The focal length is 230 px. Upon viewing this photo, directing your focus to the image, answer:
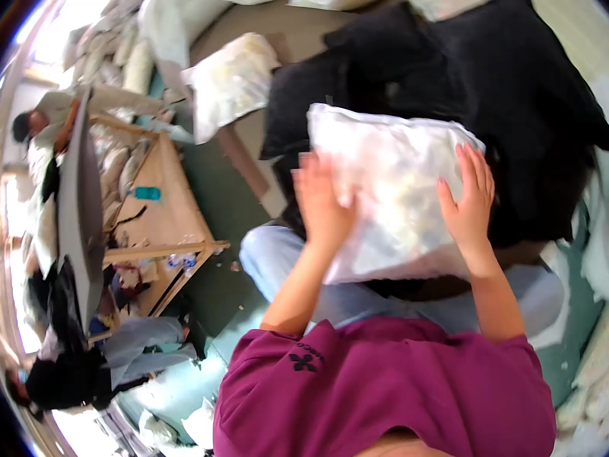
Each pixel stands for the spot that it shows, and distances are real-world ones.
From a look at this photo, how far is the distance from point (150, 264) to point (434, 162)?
1.475 metres

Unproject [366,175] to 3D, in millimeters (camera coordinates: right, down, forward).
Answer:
(103, -90, 377)

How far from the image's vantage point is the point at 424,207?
35.7 cm

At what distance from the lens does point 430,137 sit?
370 mm

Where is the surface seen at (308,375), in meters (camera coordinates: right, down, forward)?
(0.002, 0.178, 0.244)

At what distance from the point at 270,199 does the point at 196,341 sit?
1261mm

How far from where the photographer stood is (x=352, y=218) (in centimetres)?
36.4

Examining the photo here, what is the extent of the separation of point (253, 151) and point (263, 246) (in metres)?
0.365

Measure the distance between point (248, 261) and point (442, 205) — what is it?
444mm

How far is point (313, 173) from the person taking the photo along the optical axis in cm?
35.3

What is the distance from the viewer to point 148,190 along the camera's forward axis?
45.34 inches

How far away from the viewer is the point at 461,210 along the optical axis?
27.9cm

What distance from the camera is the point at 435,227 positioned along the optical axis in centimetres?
36.0

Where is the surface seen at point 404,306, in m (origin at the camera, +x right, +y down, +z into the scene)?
(0.235, 0.186, 0.498)

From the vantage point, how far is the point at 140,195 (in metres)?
1.113

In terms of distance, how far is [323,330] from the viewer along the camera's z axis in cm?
37.1
